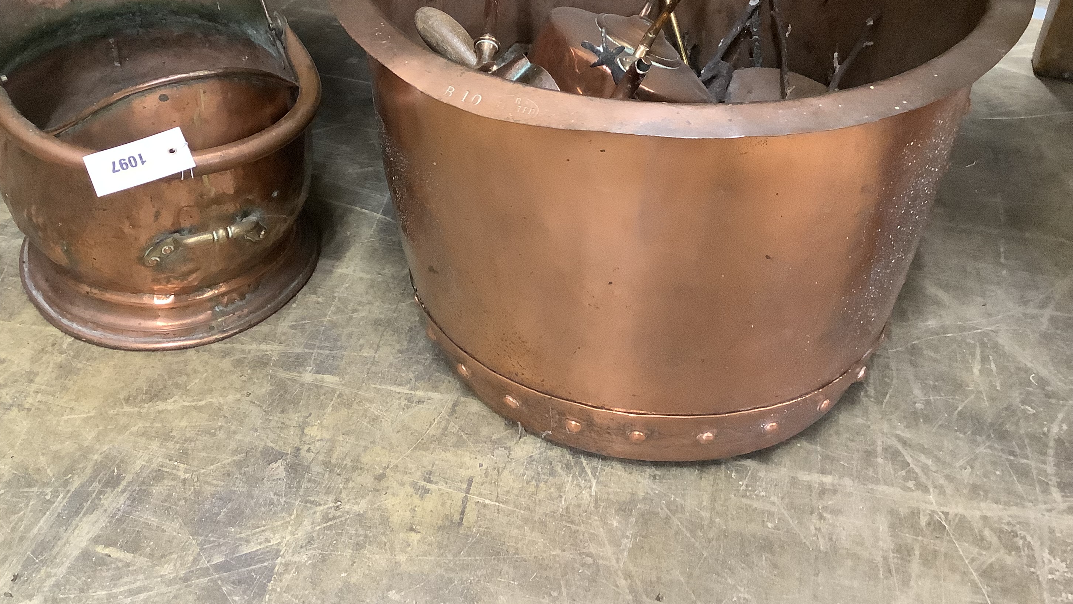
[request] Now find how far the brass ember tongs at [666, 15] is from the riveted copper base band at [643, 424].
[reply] 36cm
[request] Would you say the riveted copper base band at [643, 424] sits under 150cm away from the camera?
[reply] yes
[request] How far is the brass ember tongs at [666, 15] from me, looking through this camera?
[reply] 112cm
